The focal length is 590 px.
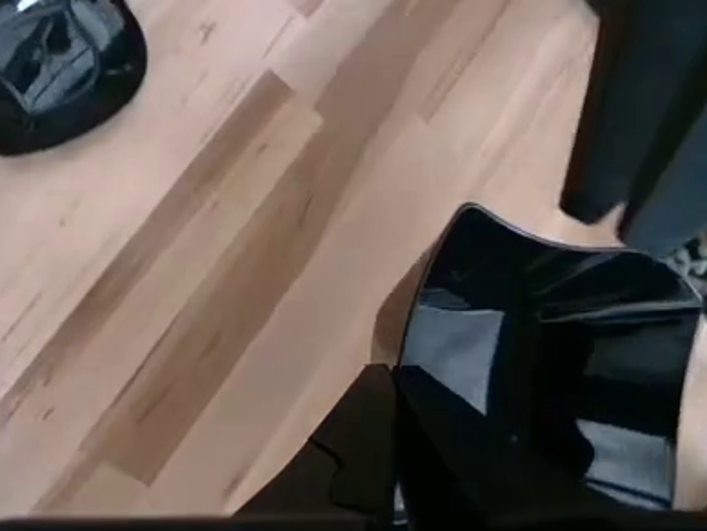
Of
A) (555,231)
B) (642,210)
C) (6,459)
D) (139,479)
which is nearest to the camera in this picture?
(642,210)

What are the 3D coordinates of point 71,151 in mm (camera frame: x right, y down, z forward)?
(-144, -58, 298)

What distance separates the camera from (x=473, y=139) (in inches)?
15.98

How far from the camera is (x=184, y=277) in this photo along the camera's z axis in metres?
0.321

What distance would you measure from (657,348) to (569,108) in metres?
0.338

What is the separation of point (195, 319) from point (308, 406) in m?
0.087

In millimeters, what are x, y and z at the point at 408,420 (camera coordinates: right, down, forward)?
(8, 22, 84)

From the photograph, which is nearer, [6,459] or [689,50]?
[689,50]

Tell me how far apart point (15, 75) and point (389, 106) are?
0.210 metres

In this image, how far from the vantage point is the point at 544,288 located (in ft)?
0.481

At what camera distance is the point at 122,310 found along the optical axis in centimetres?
30.7

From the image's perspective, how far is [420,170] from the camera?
0.388 meters

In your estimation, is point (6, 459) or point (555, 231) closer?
point (6, 459)

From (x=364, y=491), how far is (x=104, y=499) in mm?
292

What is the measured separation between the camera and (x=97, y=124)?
28.2 cm

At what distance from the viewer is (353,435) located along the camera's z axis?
0.074 m

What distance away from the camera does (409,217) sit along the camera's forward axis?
1.260 ft

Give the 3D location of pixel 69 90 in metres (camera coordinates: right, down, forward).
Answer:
(-0.136, -0.084, 0.281)

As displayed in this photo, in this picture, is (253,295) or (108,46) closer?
(108,46)

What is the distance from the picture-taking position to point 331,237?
1.182 ft

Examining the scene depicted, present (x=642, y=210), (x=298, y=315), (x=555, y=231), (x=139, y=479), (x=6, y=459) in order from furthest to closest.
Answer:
(x=555, y=231)
(x=298, y=315)
(x=139, y=479)
(x=6, y=459)
(x=642, y=210)

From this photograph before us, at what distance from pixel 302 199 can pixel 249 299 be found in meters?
0.067
